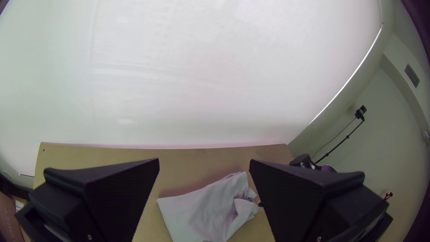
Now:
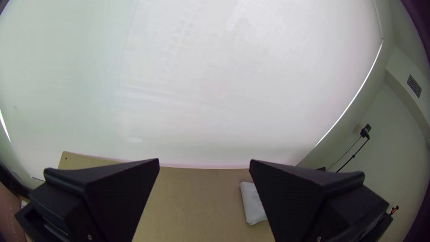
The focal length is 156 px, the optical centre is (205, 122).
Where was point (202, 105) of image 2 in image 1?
[186, 78]
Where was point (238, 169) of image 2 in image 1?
[229, 147]
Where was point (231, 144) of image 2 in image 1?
[221, 122]
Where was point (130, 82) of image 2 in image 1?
[102, 57]
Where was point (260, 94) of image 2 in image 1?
[253, 66]
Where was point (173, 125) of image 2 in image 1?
[155, 102]
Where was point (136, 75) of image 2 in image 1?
[109, 47]
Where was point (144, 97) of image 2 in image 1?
[119, 73]
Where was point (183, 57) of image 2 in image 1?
[163, 22]
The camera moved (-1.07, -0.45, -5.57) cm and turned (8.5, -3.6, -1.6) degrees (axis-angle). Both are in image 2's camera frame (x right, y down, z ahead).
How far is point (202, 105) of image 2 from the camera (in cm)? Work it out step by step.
Same point in image 1: (186, 78)
Lens distortion: small
Without the rotation = (186, 78) rotated by (-8.5, 3.6, 1.6) degrees = (197, 102)
Parallax in x = 197 - 202 = -5 px, too small to triangulate
Depth ≈ 43.4 cm
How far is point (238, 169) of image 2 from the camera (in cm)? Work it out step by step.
Same point in image 1: (229, 147)
Lens distortion: small
Without the rotation = (229, 147) rotated by (-8.5, 3.6, 1.6) degrees = (239, 173)
Parallax in y = 173 - 169 = 4 px, too small to triangulate
Depth ≈ 68.3 cm
